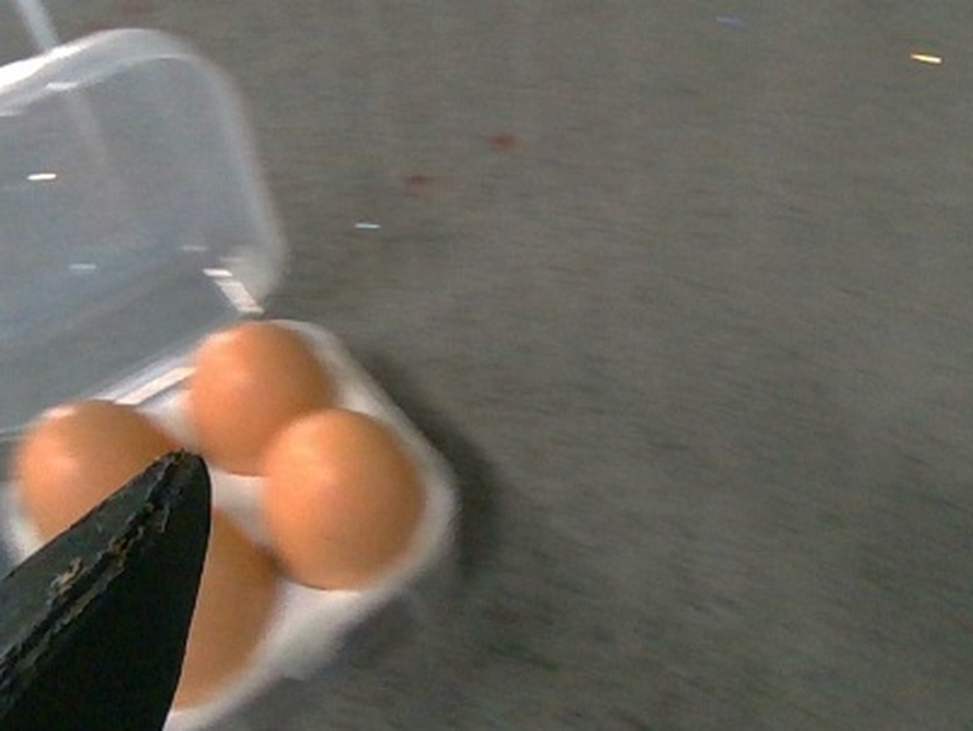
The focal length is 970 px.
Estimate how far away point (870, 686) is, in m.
0.238
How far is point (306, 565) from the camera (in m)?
0.232
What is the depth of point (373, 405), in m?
0.283
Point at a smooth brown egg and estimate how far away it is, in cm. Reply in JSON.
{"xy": [344, 487], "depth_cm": 23.2}
